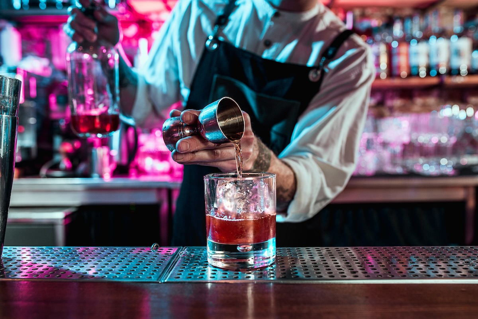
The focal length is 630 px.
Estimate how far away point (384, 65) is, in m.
2.371
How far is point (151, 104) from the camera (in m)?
1.545
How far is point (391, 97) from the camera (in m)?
2.558
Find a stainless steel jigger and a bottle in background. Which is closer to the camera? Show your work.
Stainless steel jigger: pixel (208, 124), depth: about 89.8 cm
Bottle in background: pixel (459, 47), depth: about 233.8 cm
Compare the depths: 89.8 < 233.8
Answer: stainless steel jigger
